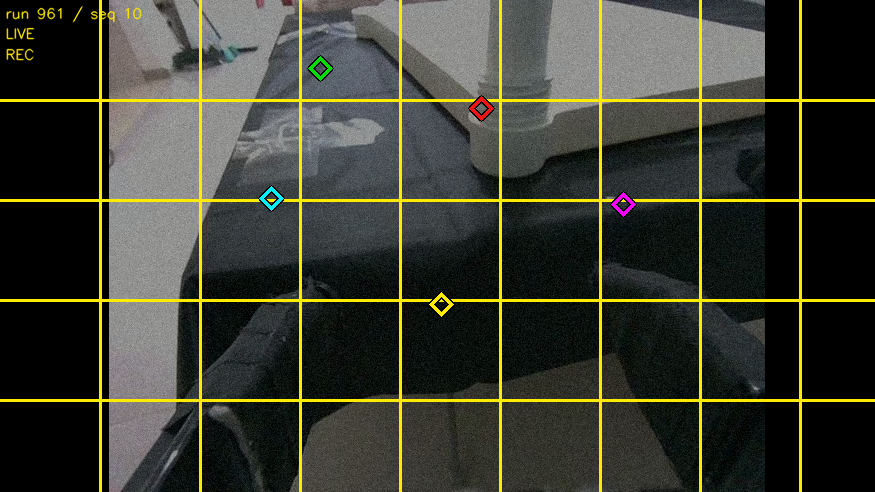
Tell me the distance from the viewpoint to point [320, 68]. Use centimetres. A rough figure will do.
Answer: 51
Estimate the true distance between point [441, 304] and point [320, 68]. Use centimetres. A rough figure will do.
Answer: 40
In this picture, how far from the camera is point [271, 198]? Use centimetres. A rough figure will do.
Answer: 26
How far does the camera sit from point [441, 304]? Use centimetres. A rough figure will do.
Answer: 23
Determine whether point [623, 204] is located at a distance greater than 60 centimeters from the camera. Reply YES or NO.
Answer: NO.
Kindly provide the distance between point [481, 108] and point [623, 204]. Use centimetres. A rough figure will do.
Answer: 10
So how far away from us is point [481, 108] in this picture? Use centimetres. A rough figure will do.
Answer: 26
